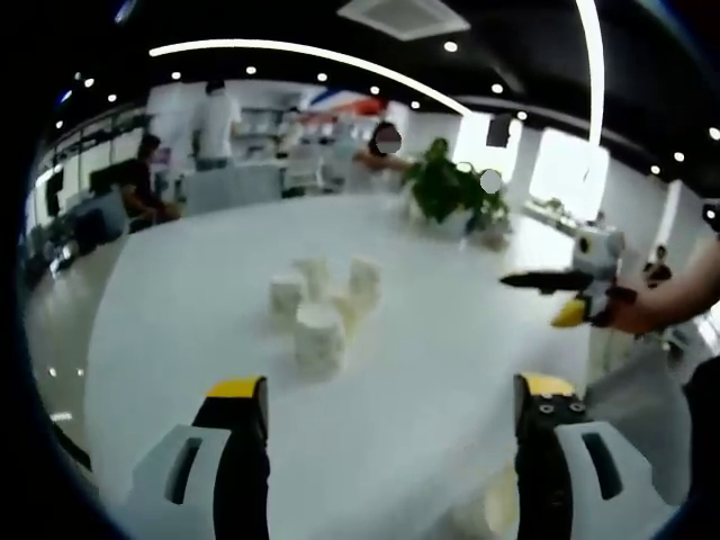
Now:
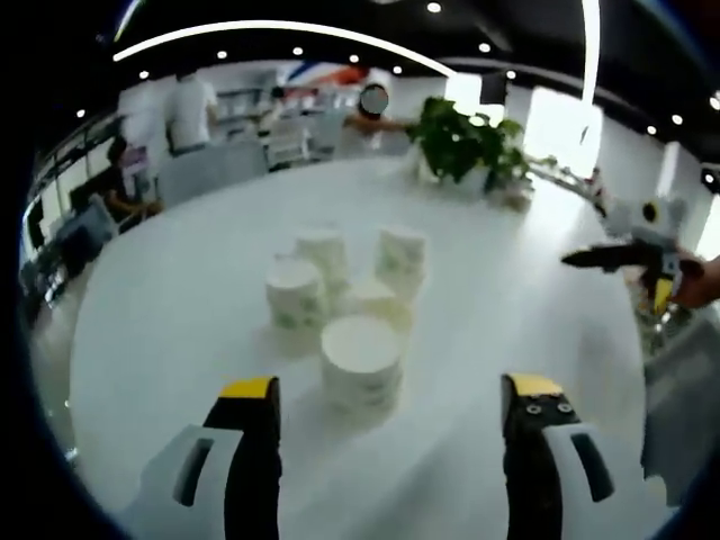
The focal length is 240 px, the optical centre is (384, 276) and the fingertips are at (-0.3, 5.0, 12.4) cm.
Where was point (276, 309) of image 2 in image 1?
[272, 314]
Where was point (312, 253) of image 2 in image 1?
[303, 272]
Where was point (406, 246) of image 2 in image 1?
[369, 272]
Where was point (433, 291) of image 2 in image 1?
[392, 310]
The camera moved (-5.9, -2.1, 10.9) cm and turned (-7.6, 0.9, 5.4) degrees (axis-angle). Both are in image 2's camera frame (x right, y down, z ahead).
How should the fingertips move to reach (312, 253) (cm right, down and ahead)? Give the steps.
Match in image 1: (303, 272)
Lens distortion: too large to triangulate
Estimated depth ~ 24.4 cm
Right of the camera ~ -7.6 cm
Down from the camera ~ -2.4 cm
From the fingertips = (right, down, depth) - fingertips = (-7.6, -2.4, 24.4) - (-0.3, 5.0, 12.4) = (-7.3, -7.4, 12.0) cm
Between the fingers? no
